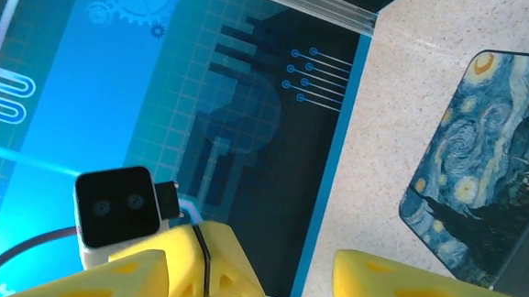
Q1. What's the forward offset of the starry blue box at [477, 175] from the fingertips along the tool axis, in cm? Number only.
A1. 16.9

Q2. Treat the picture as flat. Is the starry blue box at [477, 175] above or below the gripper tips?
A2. above

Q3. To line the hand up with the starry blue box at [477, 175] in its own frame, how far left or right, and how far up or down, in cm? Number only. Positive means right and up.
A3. [18.1, -8.1]

